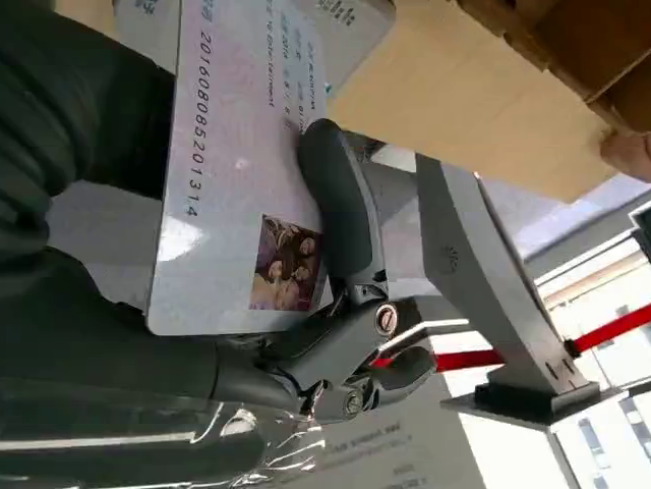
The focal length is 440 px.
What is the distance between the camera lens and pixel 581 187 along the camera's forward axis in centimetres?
56.2

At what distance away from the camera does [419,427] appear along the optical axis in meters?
3.06

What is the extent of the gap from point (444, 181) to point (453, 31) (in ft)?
3.66

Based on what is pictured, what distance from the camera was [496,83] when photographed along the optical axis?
0.34 m

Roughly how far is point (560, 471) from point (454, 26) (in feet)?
12.17

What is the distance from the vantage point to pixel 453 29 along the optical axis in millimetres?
283

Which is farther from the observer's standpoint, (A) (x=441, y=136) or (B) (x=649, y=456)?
(B) (x=649, y=456)

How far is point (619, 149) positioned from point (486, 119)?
0.20 m

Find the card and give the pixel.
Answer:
(231,173)

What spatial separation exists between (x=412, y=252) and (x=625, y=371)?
1.85 meters

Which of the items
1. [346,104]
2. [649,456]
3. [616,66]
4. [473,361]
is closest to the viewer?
[616,66]

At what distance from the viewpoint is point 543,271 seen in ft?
10.14

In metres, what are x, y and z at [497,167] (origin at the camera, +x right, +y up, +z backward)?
(0.184, 0.082, -0.456)

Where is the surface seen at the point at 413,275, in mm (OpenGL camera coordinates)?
(570, -199, -2795)

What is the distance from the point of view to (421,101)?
0.34m

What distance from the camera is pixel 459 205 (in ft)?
4.42

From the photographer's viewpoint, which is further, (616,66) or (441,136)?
(441,136)

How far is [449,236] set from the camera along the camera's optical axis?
1325 millimetres
